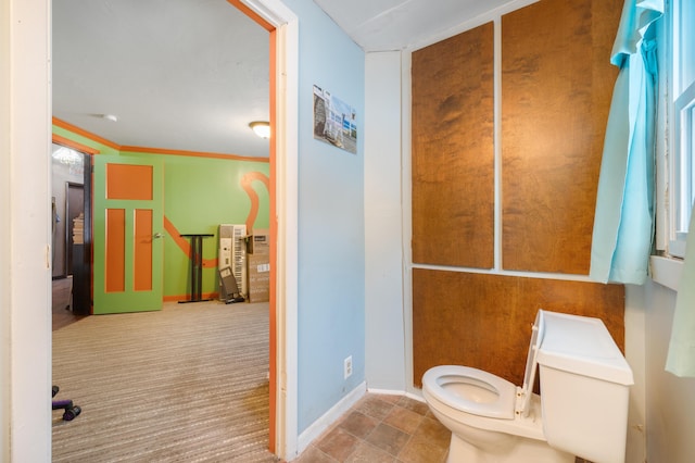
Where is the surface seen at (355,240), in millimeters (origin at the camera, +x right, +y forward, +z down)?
(54, 1803, 62)

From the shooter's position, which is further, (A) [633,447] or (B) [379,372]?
(B) [379,372]

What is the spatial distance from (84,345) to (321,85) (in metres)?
3.19

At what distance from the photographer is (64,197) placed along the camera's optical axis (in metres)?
5.31

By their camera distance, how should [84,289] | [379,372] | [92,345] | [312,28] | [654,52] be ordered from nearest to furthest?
[654,52] → [312,28] → [379,372] → [92,345] → [84,289]

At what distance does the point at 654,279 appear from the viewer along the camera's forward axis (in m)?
1.01

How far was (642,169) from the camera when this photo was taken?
1014 mm

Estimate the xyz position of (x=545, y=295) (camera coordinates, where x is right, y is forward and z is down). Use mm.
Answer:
(1017, 1389, 326)

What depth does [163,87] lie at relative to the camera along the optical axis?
2.43m

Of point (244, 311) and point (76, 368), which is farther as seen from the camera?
point (244, 311)

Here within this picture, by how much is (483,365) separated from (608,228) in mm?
946

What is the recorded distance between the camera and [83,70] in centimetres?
217

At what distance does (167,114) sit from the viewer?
299 cm

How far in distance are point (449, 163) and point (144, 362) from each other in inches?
111

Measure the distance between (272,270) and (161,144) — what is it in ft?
12.6

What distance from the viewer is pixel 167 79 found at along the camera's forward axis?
2.31 metres

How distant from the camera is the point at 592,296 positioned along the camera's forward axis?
128 cm

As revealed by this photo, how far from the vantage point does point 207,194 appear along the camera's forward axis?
4.40 metres

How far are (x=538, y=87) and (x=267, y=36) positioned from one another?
1.68m

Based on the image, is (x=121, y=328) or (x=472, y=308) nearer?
(x=472, y=308)

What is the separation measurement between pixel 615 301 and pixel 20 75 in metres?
2.20

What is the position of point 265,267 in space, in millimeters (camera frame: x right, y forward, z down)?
(-1310, 4324, 581)

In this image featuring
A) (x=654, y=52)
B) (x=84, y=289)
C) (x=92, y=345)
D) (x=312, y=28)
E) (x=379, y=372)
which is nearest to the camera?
(x=654, y=52)
